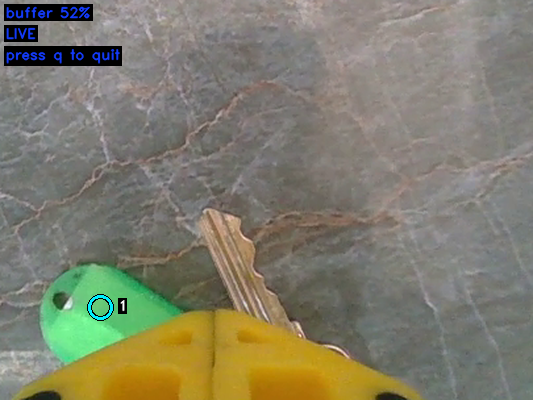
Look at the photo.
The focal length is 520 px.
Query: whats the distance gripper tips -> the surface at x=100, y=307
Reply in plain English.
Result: Distance from the fingertips to the surface at x=100, y=307: 2.3 cm.
